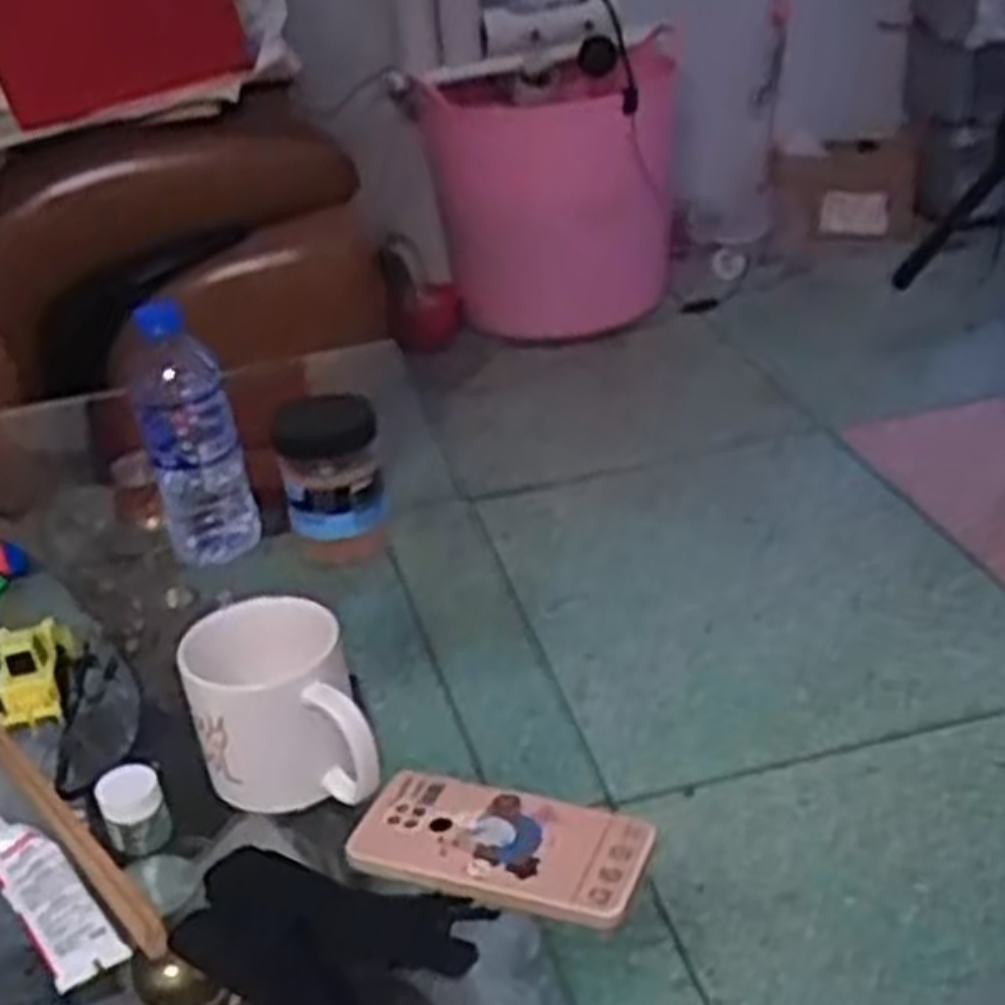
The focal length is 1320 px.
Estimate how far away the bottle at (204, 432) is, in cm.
97.3
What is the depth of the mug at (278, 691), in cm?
75.0
